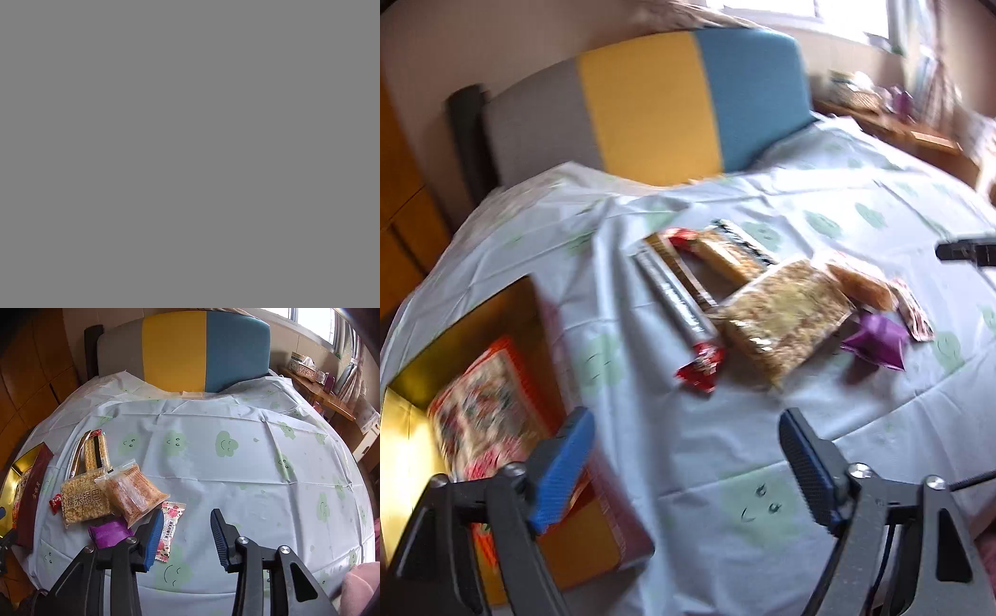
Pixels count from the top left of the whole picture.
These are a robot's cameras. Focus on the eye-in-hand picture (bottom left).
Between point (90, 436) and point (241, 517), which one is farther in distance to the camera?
point (90, 436)

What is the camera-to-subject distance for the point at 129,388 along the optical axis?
60.4 centimetres

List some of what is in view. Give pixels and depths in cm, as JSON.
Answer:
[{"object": "round table", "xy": [238, 474], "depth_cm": 22.8}, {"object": "pale cloud-printed tablecloth", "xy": [214, 414], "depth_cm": 31.4}]

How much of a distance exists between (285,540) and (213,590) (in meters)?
0.124

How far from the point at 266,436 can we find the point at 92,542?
379 millimetres

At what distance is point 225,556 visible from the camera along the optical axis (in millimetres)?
69

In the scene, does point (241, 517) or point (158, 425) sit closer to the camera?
point (241, 517)

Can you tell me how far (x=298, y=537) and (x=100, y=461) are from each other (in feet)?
1.149

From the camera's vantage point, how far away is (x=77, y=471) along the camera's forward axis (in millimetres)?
229

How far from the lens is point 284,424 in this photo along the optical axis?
11.83 inches

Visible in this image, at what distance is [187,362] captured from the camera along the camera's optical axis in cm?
64.3

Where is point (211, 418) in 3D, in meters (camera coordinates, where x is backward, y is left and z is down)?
(-0.307, -0.056, -0.124)

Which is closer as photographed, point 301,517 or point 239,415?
point 301,517

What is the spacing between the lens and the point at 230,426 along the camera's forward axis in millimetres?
292

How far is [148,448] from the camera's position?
0.862 feet

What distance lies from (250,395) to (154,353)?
0.587 meters

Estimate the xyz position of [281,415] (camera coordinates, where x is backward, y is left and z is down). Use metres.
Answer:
(-0.325, -0.267, -0.165)

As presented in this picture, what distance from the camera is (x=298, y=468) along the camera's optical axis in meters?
0.228
